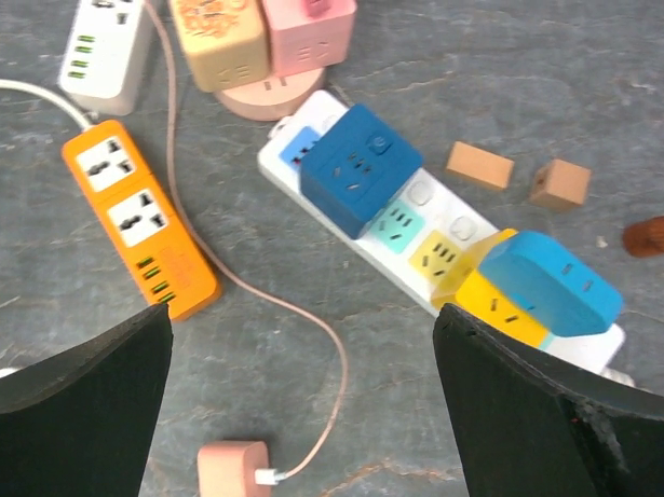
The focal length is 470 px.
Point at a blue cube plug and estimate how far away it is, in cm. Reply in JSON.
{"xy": [358, 166], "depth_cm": 29.3}
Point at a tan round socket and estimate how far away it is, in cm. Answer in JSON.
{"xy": [263, 101], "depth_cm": 36.2}
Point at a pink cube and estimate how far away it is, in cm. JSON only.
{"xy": [311, 38], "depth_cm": 32.5}
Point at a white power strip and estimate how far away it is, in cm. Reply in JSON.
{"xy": [102, 72], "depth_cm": 36.0}
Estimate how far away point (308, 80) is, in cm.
36.6
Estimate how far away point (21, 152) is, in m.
0.380
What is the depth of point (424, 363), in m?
0.365
